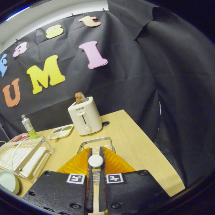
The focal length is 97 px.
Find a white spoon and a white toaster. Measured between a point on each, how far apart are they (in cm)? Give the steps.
White spoon: pixel (95, 161), depth ≈ 9.2 cm
White toaster: pixel (84, 117), depth ≈ 39.0 cm
Difference in the image plane ≈ 5.7 cm
Depth difference = 39.0 − 9.2 = 29.8 cm
Straight-line distance = √(difference in the image plane² + depth difference²) = √(5.7² + 29.8²) = 30.3 cm
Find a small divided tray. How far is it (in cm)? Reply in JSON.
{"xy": [60, 131], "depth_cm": 53.0}
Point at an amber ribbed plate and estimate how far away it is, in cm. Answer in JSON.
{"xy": [77, 166], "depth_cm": 8.5}
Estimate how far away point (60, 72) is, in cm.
67.1
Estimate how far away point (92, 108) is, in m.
0.40
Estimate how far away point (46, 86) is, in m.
0.70
